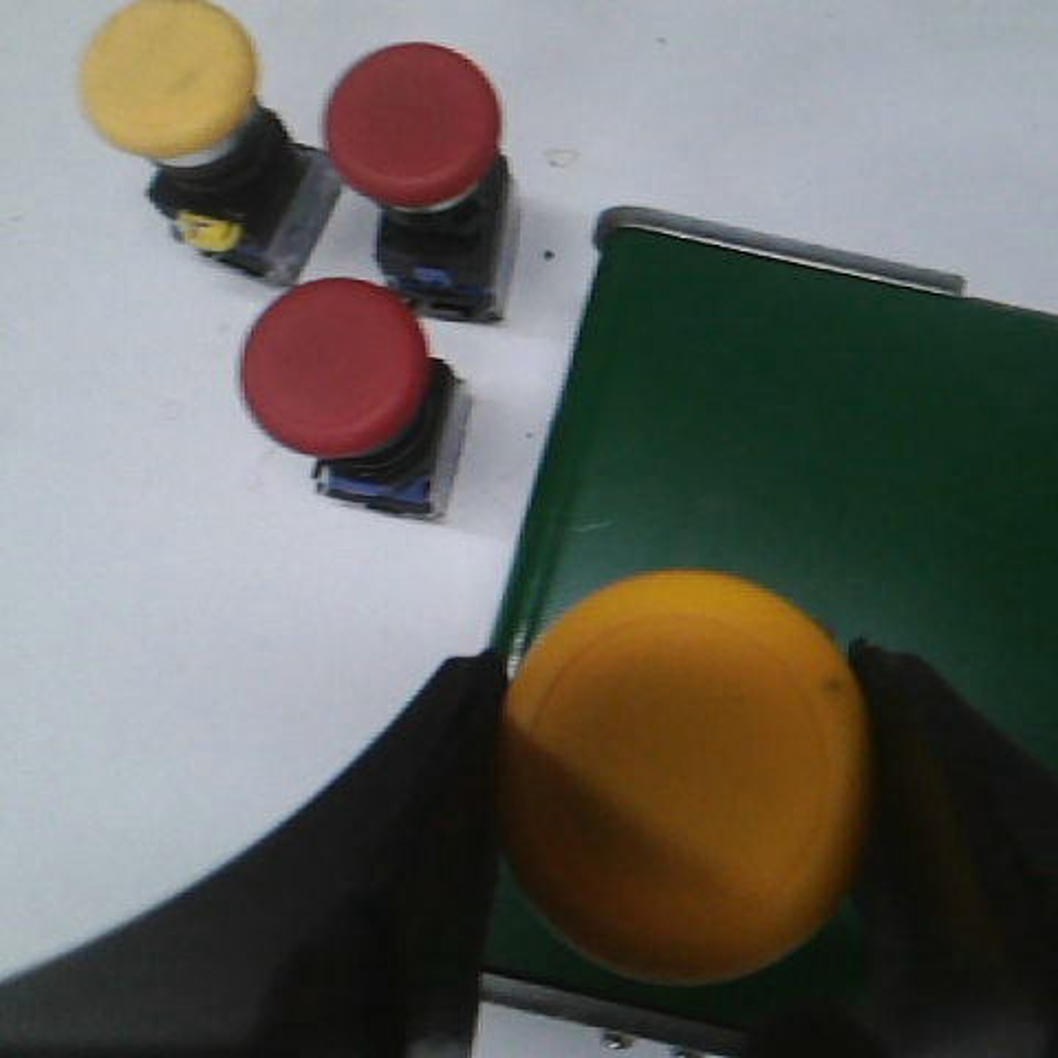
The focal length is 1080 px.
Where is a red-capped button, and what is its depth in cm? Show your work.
Pixel: (413, 111)
Edges: (327, 124), (499, 124)
Size in pixels = 499 − 327 = 172 px
Physical size ≈ 3.7 cm
Depth = focal length × physical size ÷ size in pixels = 1080 × 3.7 ÷ 172 = 23.2 cm
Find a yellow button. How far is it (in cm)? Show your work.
Pixel: (686, 765)
Edges: (683, 571), (683, 981)
Size in pixels = 981 − 571 = 410 px
Physical size ≈ 3.9 cm
Depth = focal length × physical size ÷ size in pixels = 1080 × 3.9 ÷ 410 = 10.3 cm
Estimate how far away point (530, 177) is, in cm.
31.6
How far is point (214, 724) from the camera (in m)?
0.279
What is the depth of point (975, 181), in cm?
32.0
